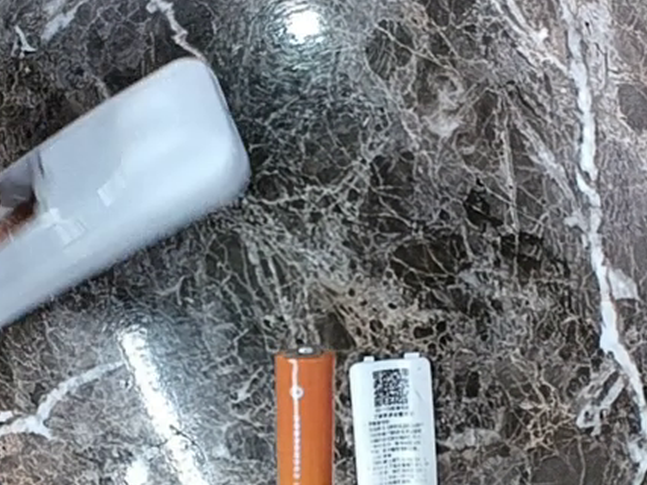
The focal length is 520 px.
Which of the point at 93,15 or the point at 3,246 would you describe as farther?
the point at 93,15

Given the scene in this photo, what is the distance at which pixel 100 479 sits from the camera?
0.155 m

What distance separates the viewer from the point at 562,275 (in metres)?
0.147

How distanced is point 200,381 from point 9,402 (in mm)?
78

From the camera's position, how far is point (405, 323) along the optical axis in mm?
150

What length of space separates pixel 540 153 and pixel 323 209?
0.069 meters

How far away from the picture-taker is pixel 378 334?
151 millimetres

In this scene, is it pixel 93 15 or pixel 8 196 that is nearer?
pixel 8 196

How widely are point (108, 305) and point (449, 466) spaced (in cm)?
12.0

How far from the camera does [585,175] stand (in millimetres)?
147

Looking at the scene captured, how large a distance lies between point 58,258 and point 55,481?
0.089m

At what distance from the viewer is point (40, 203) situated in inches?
5.26

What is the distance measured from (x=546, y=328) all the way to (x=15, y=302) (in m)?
0.159

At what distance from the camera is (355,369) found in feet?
0.488

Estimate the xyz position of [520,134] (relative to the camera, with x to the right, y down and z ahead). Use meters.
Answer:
(0.060, -0.034, 0.149)

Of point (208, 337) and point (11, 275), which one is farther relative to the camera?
point (208, 337)

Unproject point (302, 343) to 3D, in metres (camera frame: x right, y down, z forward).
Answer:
(-0.006, 0.030, 0.152)

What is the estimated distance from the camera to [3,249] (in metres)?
0.133

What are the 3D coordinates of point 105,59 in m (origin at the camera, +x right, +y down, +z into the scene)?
(-0.074, -0.064, 0.161)

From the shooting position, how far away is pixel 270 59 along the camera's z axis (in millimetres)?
156

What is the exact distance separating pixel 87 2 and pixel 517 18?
14.9 centimetres
